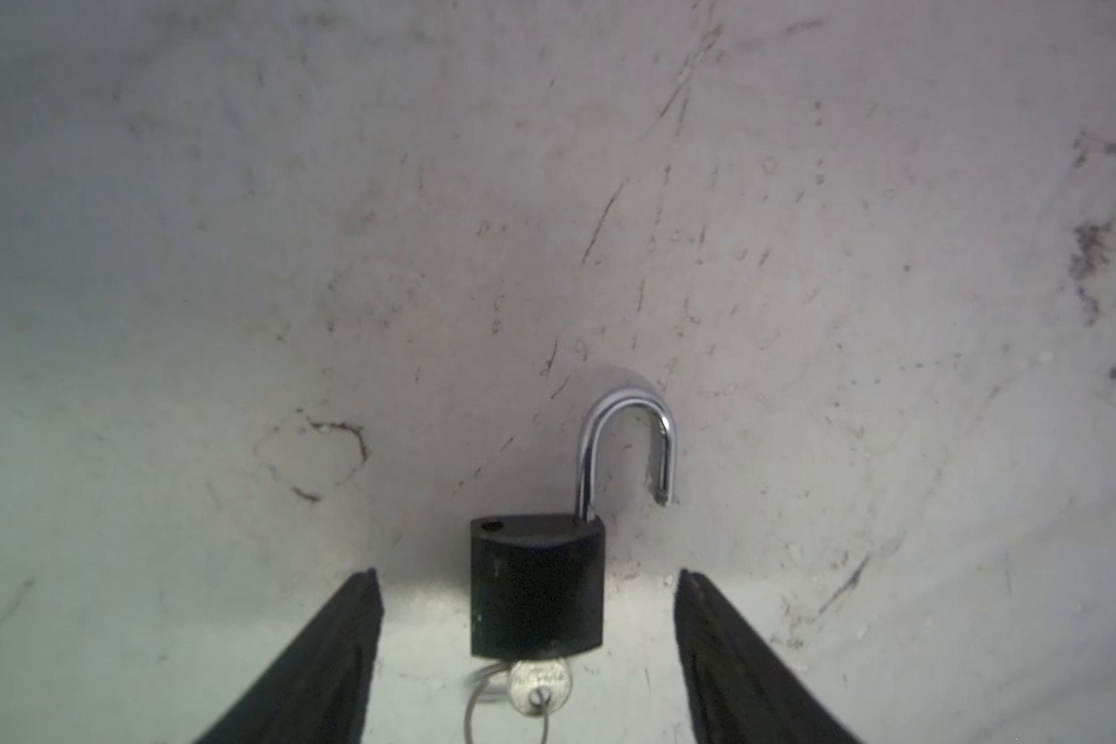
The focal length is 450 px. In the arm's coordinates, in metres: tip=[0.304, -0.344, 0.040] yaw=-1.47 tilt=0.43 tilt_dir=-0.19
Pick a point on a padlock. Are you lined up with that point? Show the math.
Padlock: pixel (536, 596)
Going straight down, the gripper lands at: (529, 602)
Offset right in the image ≈ 0.001 m
Offset up in the image ≈ 0.001 m
Image right, in the arm's axes = (cos(yaw), sin(yaw)) = (cos(-1.47), sin(-1.47)) = (0.101, -0.995)
Image up, in the arm's axes = (-sin(yaw), cos(yaw)) = (0.995, 0.101)
Move = offset right * image right + offset up * image up = 0.001 * (0.101, -0.995) + 0.001 * (0.995, 0.101) = (0.001, -0.001) m
New position = tip + move = (0.304, -0.344) + (0.001, -0.001) = (0.305, -0.345) m
Length of the move = sqrt(0.001^2 + (-0.001)^2) = 0.001 m
Lined up (within 0.02 m)? 0.001 < 0.02, so yes
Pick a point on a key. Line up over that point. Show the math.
Key: pixel (540, 689)
Going straight down, the gripper lands at: (529, 602)
Offset right in the image ≈ 0.005 m
Offset up in the image ≈ -0.034 m
Image right, in the arm's axes = (cos(yaw), sin(yaw)) = (cos(-1.47), sin(-1.47)) = (0.101, -0.995)
Image up, in the arm's axes = (-sin(yaw), cos(yaw)) = (0.995, 0.101)
Move = offset right * image right + offset up * image up = 0.005 * (0.101, -0.995) + (-0.034) * (0.995, 0.101) = (-0.033, -0.008) m
New position = tip + move = (0.304, -0.344) + (-0.033, -0.008) = (0.271, -0.352) m
Length of the move = sqrt((-0.033)^2 + (-0.008)^2) = 0.034 m
Lined up before moving (within 0.02 m)? 0.034 >= 0.02, so no
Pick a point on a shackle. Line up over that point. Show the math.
Shackle: pixel (588, 452)
Going straight down, the gripper lands at: (529, 602)
Offset right in the image ≈ 0.018 m
Offset up in the image ≈ 0.024 m
Image right, in the arm's axes = (cos(yaw), sin(yaw)) = (cos(-1.47), sin(-1.47)) = (0.101, -0.995)
Image up, in the arm's axes = (-sin(yaw), cos(yaw)) = (0.995, 0.101)
Move = offset right * image right + offset up * image up = 0.018 * (0.101, -0.995) + 0.024 * (0.995, 0.101) = (0.026, -0.015) m
New position = tip + move = (0.304, -0.344) + (0.026, -0.015) = (0.330, -0.359) m
Length of the move = sqrt(0.026^2 + (-0.015)^2) = 0.030 m
Lined up before moving (within 0.02 m)? 0.030 >= 0.02, so no
